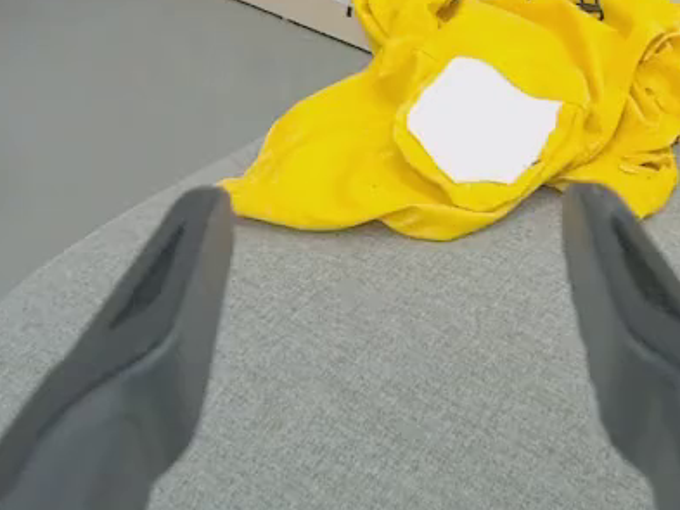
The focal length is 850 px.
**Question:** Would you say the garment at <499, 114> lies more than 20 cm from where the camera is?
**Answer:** yep

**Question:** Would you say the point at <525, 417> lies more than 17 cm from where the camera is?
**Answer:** yep

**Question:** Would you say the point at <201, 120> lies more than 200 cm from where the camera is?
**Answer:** nope

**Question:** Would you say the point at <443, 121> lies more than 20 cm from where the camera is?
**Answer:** yep

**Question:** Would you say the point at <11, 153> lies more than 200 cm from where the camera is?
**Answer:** nope

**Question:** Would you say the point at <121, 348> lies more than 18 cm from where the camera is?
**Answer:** nope

